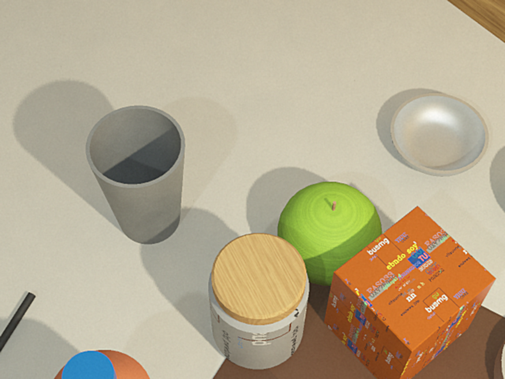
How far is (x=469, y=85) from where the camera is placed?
31.67 inches

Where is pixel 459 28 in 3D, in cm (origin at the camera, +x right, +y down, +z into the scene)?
(20.0, -15.5, 84.0)

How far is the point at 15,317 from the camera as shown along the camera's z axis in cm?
67.7

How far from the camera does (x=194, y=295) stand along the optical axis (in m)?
0.69

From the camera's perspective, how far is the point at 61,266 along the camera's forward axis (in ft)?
2.32

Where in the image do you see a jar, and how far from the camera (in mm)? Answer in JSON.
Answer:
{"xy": [258, 300], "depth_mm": 584}

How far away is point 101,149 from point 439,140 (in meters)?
0.30

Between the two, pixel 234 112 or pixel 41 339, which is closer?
pixel 41 339

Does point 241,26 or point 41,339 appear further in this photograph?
point 241,26

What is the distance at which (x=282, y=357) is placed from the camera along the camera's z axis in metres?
0.65

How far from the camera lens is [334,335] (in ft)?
2.22

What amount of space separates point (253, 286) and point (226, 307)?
23 mm

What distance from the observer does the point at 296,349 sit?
0.66m

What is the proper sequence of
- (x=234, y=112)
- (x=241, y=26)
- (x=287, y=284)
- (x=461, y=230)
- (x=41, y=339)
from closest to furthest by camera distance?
(x=287, y=284), (x=41, y=339), (x=461, y=230), (x=234, y=112), (x=241, y=26)

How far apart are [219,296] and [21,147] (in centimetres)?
27.9

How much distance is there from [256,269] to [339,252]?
77mm

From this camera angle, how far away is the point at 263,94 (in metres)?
0.80

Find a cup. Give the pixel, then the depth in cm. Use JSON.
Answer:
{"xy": [140, 159], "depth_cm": 70.4}

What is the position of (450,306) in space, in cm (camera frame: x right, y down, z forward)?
(13.4, 7.9, 58.8)
